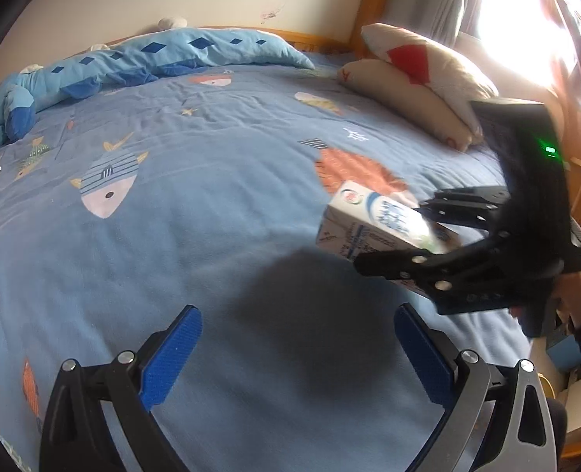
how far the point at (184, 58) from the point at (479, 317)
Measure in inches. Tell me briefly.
The distance is about 39.0 in.

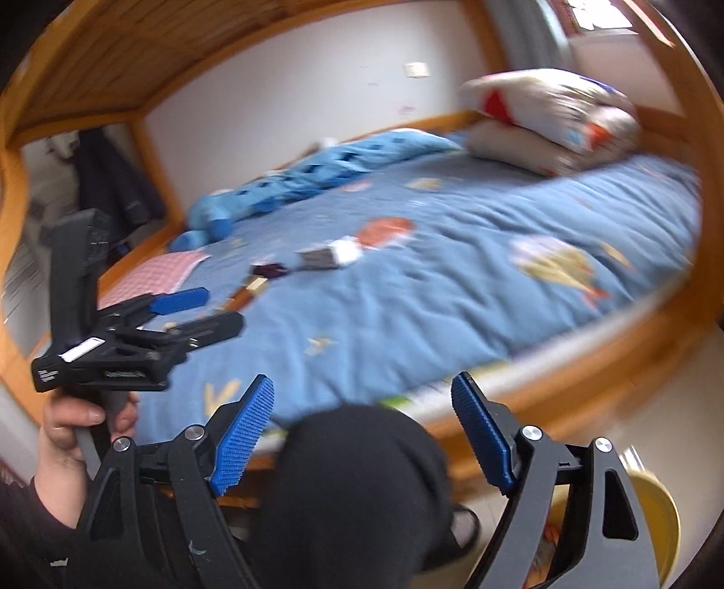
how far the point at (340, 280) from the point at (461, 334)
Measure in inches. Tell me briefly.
The distance is about 8.5 in.

